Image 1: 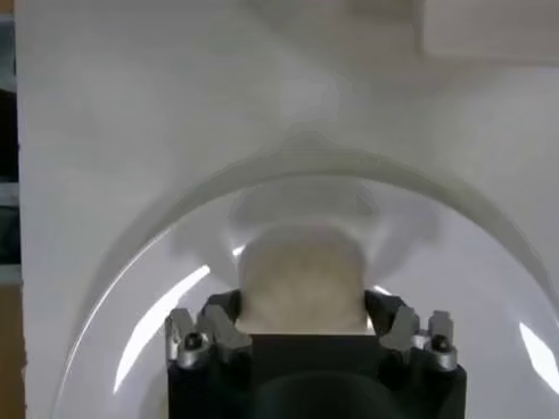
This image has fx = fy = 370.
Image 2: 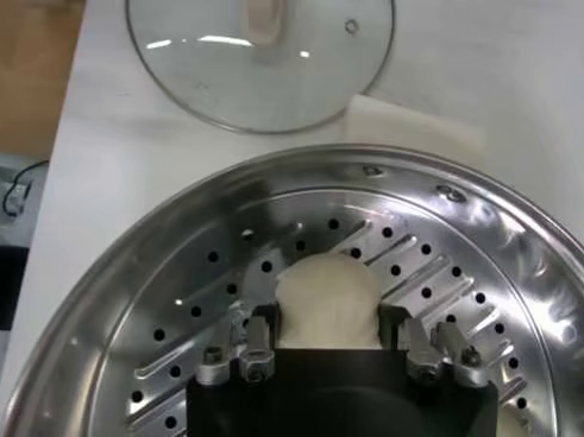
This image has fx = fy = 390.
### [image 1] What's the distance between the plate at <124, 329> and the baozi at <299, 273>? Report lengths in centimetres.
11.2 centimeters.

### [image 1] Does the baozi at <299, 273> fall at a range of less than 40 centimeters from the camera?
Yes.

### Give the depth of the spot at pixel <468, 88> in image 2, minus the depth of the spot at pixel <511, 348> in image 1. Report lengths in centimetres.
19.5 centimeters.

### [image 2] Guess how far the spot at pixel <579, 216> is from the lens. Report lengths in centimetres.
41.0 centimeters.

